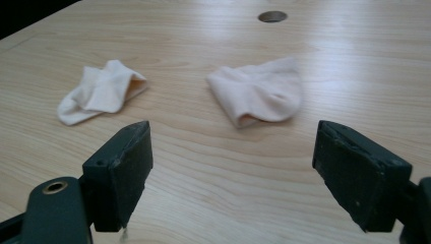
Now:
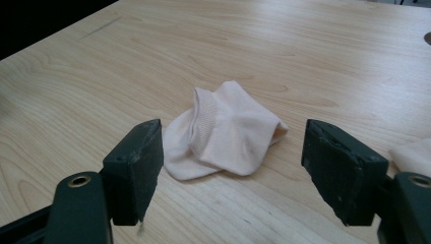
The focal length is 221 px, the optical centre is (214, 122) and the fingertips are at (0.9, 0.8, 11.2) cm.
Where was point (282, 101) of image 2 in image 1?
[154, 68]
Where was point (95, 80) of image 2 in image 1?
[10, 81]
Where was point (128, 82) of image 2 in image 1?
[40, 77]
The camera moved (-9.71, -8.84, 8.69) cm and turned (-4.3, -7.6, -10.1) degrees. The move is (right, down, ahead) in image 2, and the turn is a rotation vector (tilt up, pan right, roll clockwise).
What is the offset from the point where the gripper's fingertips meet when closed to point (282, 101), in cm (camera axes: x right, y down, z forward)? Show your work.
In image 1: (154, 68)
Lens distortion: small
With the camera's turn undone = (154, 68) rotated by (4.3, 7.6, 10.1) degrees = (195, 44)
Parallax in x = 195 - 282 = -87 px
Pixels from centre = 195 - 214 = -19 px
Depth = (focal length * move right - pixels from centre * move ahead) / parallax = (221 * (-9.71) - (-19) * 8.69) / (-87) = (-2145.91 - (-165.11)) / (-87) = -1980.8 / (-87) = 22.8 cm
Right of the camera = (x - centre x) * depth / focal length = (282 - 214) * 22.8 / 221 = 7.0 cm
Down from the camera = (y - centre y) * depth / focal length = (101 - 122) * 22.8 / 221 = -2.2 cm
From the fingertips = (right, down, depth) - fingertips = (7.0, -2.2, 22.8) - (0.9, 0.8, 11.2) = (6.1, -3.0, 11.6) cm
Would closing now pinch that exact spot? no
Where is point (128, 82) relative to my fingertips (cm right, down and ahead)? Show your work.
In image 1: (40, 77)
Lens distortion: small
With the camera's turn undone = (40, 77) rotated by (4.3, 7.6, 10.1) degrees = (91, 38)
Parallax in y = 38 - 82 = -44 px
Pixels from centre = 38 - 122 = -84 px
Depth = (focal length * move down - pixels from centre * move ahead) / parallax = (221 * (-8.84) - (-84) * 8.69) / (-44) = (-1953.64 - (-729.96)) / (-44) = -1223.68 / (-44) = 27.8 cm
Right of the camera = (x - centre x) * depth / focal length = (128 - 214) * 27.8 / 221 = -10.8 cm
Down from the camera = (y - centre y) * depth / focal length = (82 - 122) * 27.8 / 221 = -5.0 cm
From the fingertips = (right, down, depth) - fingertips = (-10.8, -5.0, 27.8) - (0.9, 0.8, 11.2) = (-11.7, -5.8, 16.6) cm
Would closing now pinch that exact spot? no
